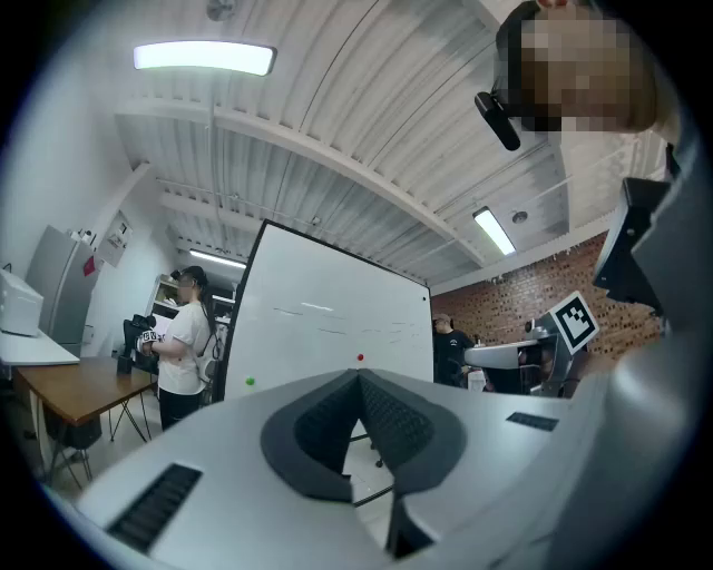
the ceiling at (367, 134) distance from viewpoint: 1.38 meters
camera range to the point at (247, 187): 1.95 meters
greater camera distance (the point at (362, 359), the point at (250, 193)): the point at (250, 193)
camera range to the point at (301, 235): 0.83 meters
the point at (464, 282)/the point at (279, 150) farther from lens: the point at (464, 282)
